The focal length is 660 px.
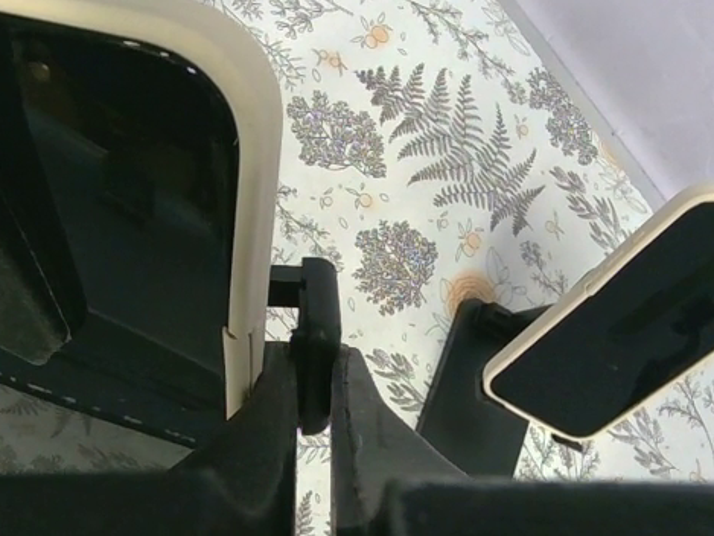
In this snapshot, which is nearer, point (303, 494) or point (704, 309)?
point (303, 494)

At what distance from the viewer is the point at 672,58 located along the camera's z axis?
0.48 metres

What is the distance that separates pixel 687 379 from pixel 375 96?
310 millimetres

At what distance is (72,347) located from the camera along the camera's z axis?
129 mm

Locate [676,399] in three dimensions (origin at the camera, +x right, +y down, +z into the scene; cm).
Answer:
(23.2, 9.6, 48.8)

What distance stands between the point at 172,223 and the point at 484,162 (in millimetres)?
392

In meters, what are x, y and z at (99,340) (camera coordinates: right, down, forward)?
(-0.050, 0.014, 0.125)

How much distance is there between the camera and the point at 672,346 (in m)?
0.32

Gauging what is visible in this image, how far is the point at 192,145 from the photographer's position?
8.7cm

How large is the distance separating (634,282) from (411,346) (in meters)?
0.15

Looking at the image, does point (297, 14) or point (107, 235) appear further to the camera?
point (297, 14)

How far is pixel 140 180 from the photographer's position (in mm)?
94

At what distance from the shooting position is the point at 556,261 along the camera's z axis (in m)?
0.47

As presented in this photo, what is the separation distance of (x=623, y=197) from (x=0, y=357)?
1.556ft

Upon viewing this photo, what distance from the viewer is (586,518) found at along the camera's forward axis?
0.03m

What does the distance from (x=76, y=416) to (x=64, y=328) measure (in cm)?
3.7

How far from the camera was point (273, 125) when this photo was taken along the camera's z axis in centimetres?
8.5

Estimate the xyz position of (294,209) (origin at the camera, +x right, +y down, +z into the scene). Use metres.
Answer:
(-0.039, -0.036, 0.403)

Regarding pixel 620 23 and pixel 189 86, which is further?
pixel 620 23

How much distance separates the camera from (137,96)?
3.29 inches

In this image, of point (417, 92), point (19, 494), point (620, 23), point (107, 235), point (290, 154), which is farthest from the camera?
point (620, 23)

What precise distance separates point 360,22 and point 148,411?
1.233 feet

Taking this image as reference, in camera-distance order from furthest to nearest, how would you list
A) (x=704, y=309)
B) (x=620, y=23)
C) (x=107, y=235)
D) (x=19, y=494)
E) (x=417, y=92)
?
(x=620, y=23)
(x=417, y=92)
(x=704, y=309)
(x=107, y=235)
(x=19, y=494)
